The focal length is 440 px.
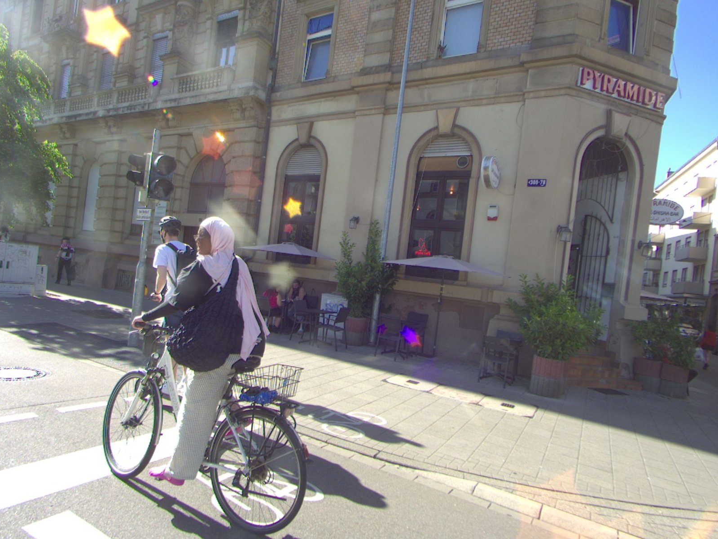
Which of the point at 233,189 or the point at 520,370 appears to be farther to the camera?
the point at 233,189

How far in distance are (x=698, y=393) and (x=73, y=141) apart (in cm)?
2238

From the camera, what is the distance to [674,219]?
11.1 m

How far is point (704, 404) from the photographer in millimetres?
9023

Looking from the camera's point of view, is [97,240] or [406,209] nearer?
[406,209]

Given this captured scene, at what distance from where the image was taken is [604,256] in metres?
10.4

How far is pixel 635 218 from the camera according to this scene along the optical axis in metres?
9.91

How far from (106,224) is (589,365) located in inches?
650

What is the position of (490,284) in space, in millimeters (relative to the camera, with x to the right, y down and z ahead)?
(2803, 313, 9695)

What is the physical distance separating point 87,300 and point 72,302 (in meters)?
0.71

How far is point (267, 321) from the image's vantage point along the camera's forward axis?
9.23 ft

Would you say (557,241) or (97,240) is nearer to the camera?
(557,241)

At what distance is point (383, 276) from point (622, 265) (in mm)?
5117

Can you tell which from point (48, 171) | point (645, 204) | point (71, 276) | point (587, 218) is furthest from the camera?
point (71, 276)

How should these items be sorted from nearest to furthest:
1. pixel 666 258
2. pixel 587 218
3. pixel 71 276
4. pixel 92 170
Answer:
pixel 587 218, pixel 71 276, pixel 92 170, pixel 666 258

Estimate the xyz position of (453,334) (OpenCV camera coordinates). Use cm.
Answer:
(210, 141, 1000)

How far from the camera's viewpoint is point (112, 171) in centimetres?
1648

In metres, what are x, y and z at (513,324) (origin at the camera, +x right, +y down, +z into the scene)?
(3.13, 1.07, 9.20)

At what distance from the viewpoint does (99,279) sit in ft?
53.2

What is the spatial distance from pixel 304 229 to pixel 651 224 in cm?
937

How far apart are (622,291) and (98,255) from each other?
1718 cm

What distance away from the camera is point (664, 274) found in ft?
157

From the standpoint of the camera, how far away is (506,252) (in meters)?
9.59
